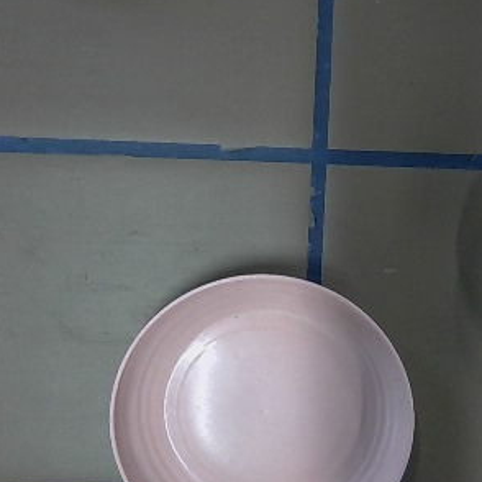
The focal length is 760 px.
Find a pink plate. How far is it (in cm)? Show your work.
Location: (263, 409)
Endpoints: (112, 419), (412, 419)
Apparent size = 412 - 112 = 300 px
Real size ≈ 20.1 cm
Depth = focal length * real size / apparent size = 760 * 20.1 / 300 = 50.9 cm
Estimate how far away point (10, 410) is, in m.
0.524
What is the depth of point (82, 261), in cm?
50.8
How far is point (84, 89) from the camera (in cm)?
49.0
